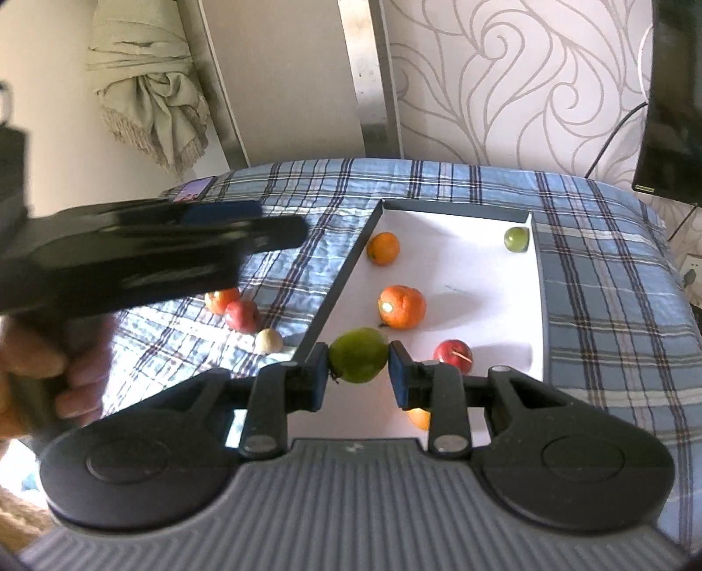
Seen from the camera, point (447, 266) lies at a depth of 32.0 centimetres.
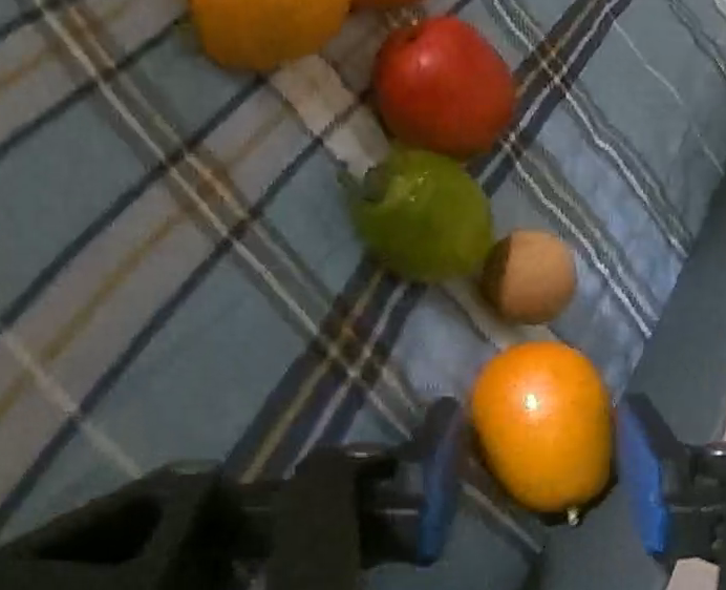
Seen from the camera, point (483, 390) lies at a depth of 16.4 centimetres.
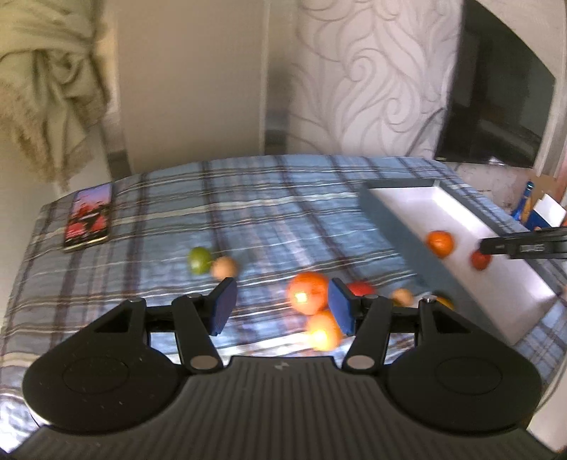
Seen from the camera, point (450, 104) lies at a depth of 56.3 centimetres.
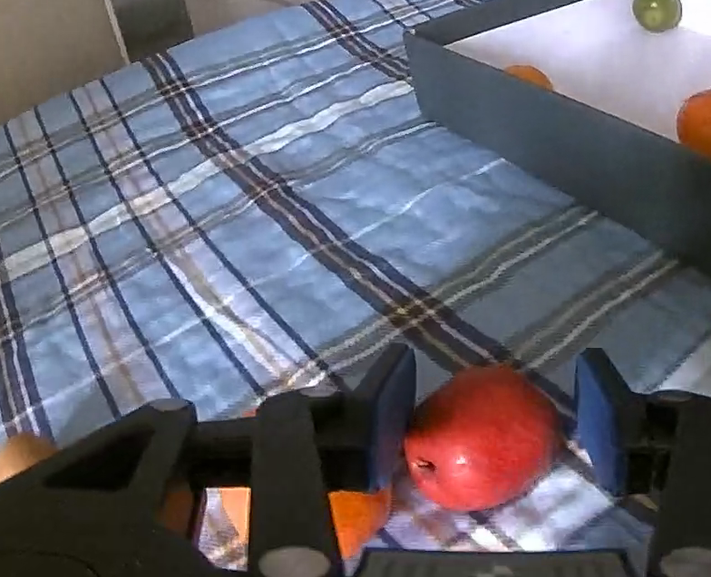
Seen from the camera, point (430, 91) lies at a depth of 28.5 centimetres.
